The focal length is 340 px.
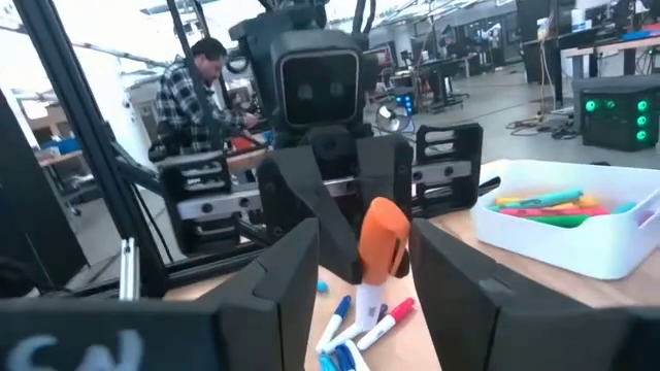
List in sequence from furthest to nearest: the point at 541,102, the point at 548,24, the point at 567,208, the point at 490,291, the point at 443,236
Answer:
the point at 541,102
the point at 548,24
the point at 567,208
the point at 443,236
the point at 490,291

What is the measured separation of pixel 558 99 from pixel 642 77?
3.376ft

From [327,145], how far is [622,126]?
323.9cm

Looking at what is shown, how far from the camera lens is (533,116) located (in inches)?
144.74

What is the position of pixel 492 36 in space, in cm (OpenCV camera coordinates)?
(224.8, -203.7, 458.9)

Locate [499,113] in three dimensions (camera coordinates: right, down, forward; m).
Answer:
(2.080, -0.864, 4.078)

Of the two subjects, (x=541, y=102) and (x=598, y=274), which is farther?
(x=541, y=102)

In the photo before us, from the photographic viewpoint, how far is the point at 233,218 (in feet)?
0.65

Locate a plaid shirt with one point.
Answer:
[179, 99]

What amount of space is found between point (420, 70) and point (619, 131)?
2582 mm

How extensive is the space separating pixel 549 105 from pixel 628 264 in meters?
3.98

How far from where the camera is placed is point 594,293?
0.34 m

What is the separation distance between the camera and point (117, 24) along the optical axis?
13.118ft

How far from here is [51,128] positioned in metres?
3.65

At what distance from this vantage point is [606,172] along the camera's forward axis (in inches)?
17.62

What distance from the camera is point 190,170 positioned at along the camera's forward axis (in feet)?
0.61

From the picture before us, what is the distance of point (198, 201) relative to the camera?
0.18 m
